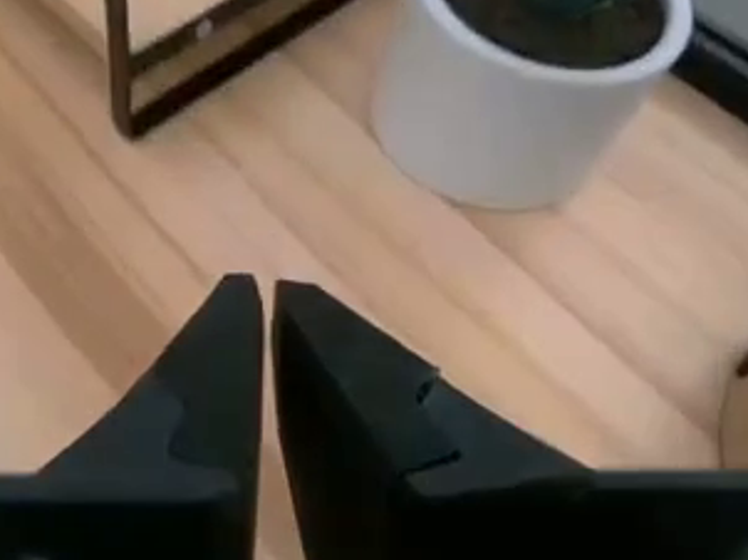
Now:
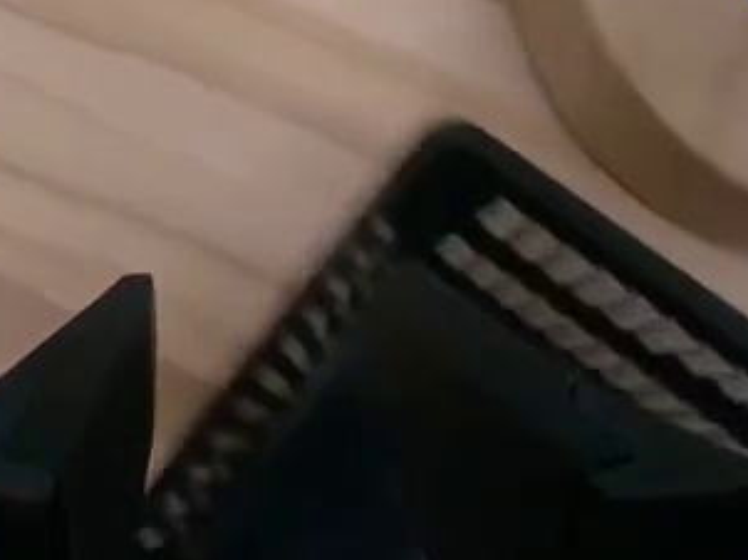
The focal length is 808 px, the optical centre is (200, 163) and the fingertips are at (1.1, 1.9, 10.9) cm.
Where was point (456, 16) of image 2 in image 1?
[672, 429]
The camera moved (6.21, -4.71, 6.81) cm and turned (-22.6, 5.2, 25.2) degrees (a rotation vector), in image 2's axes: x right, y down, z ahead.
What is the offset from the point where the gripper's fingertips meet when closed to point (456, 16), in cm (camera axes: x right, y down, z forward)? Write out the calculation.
Match in image 1: (672, 429)
Lens distortion: small
Without the rotation = (672, 429) rotated by (22.6, -5.2, -25.2) degrees = (576, -91)
Shift in x = 576 - 456 = 120 px
Pixels from centre = 576 - 200 = 376 px
Depth = (focal length * move right - pixels from centre * move ahead) / shift = (808 * 6.21 - 376 * 6.81) / 120 = (5017.68 - 2560.56) / 120 = 2457.12 / 120 = 20.5 cm
Right of the camera = (x - centre x) * depth / focal length = (456 - 200) * 20.5 / 808 = 6.5 cm
Down from the camera = (y - centre y) * depth / focal length = (16 - 163) * 20.5 / 808 = -3.7 cm
Offset = (right, down, depth) - fingertips = (6.5, -3.7, 20.5) - (1.1, 1.9, 10.9) = (5.4, -5.6, 9.6) cm
Between the fingers? no
